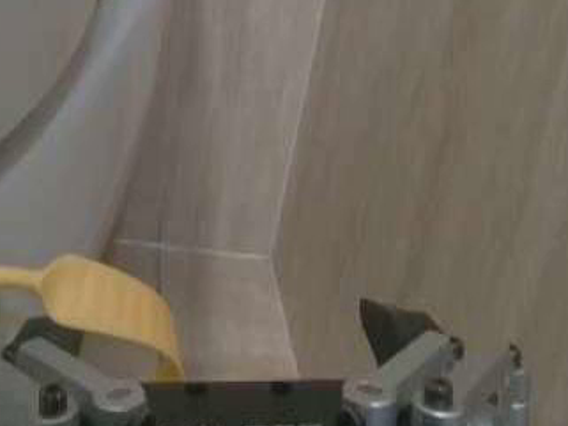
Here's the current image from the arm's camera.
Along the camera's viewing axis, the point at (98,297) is 0.172 m out.
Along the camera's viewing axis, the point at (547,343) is 0.412 m out.
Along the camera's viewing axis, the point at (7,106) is 0.194 m out.
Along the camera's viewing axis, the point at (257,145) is 0.849 m out.
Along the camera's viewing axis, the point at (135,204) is 0.851 m out.
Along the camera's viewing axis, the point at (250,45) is 0.799 m out.
